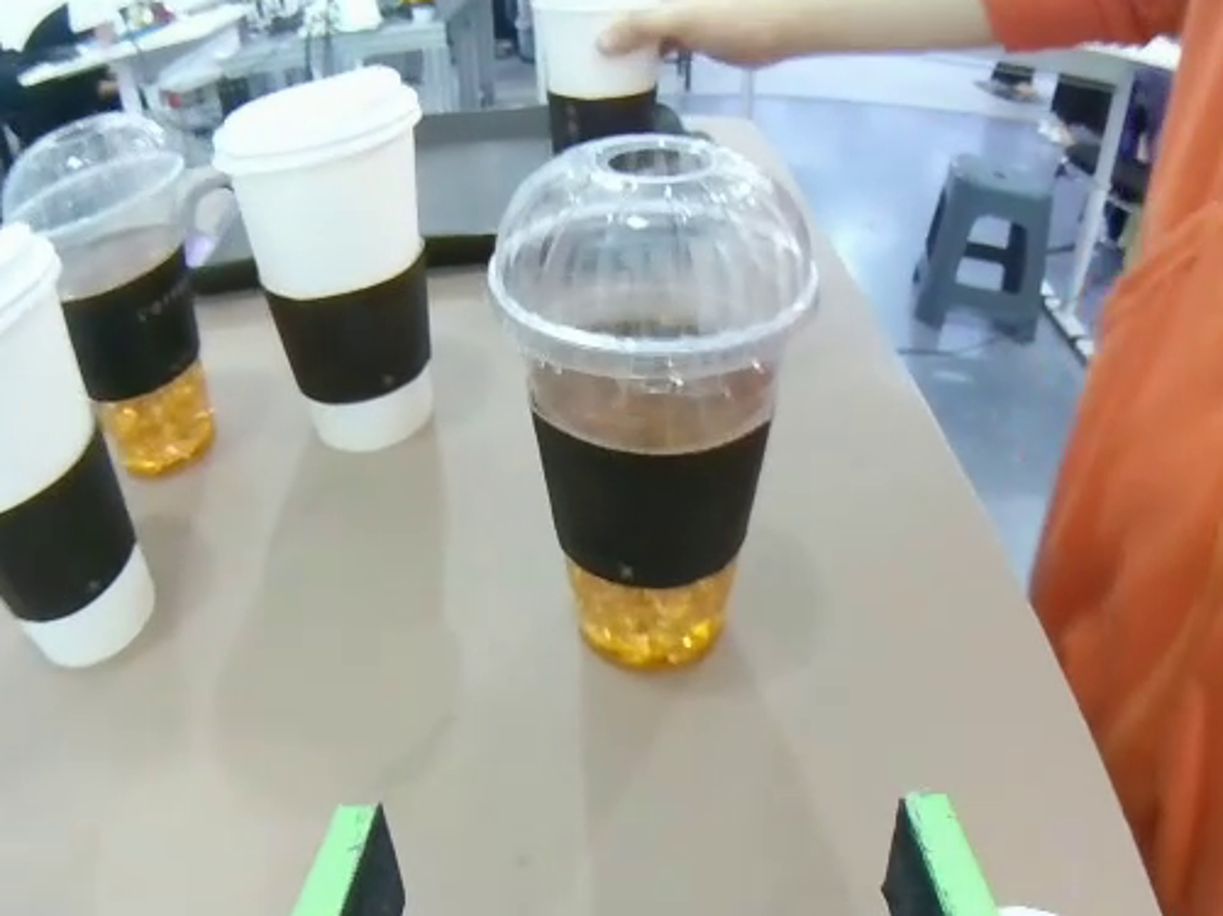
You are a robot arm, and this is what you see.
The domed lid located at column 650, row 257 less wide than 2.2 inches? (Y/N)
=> N
